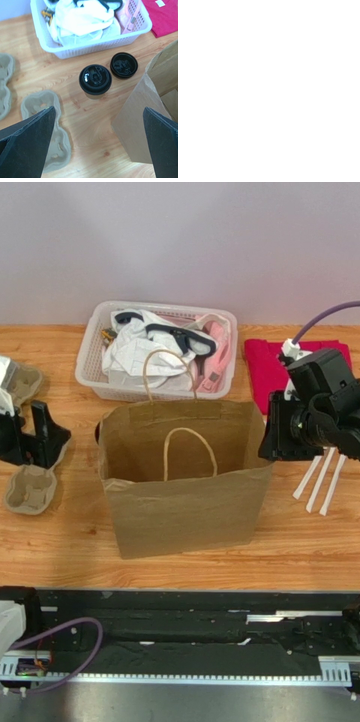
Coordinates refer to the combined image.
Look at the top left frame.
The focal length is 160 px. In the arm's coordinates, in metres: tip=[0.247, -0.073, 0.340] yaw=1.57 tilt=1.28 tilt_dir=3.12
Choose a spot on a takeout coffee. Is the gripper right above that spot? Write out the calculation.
Takeout coffee: pixel (95, 79)
Where the gripper would land: (92, 143)
Error right in the image ~ 0.000 m
Error up in the image ~ 0.153 m
Image right, in the arm's axes = (cos(yaw), sin(yaw)) = (cos(1.57), sin(1.57)) = (0.001, 1.000)
Image up, in the arm's axes = (-sin(yaw), cos(yaw)) = (-1.000, 0.001)
Move = error right * image right + error up * image up = 0.000 * (0.001, 1.000) + 0.153 * (-1.000, 0.001) = (-0.153, 0.000) m
New position = tip + move = (0.247, -0.073) + (-0.153, 0.000) = (0.094, -0.073) m
Distance to move = sqrt((-0.153)**2 + 0.000**2) = 0.153 m
Lined up (within 0.02 m)? 0.153 >= 0.02, so no
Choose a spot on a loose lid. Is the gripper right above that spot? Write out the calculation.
Loose lid: pixel (124, 65)
Where the gripper would land: (92, 143)
Error right in the image ~ 0.097 m
Error up in the image ~ 0.248 m
Image right, in the arm's axes = (cos(yaw), sin(yaw)) = (cos(1.57), sin(1.57)) = (0.001, 1.000)
Image up, in the arm's axes = (-sin(yaw), cos(yaw)) = (-1.000, 0.001)
Move = error right * image right + error up * image up = 0.097 * (0.001, 1.000) + 0.248 * (-1.000, 0.001) = (-0.248, 0.097) m
New position = tip + move = (0.247, -0.073) + (-0.248, 0.097) = (-0.001, 0.024) m
Distance to move = sqrt((-0.248)**2 + 0.097**2) = 0.266 m
Lined up (within 0.02 m)? 0.266 >= 0.02, so no
